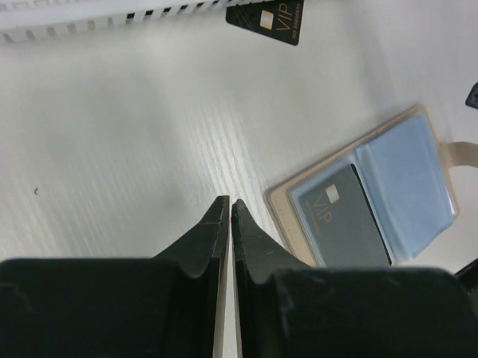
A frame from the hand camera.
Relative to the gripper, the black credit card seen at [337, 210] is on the right.
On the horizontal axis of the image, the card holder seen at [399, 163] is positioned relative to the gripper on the right.
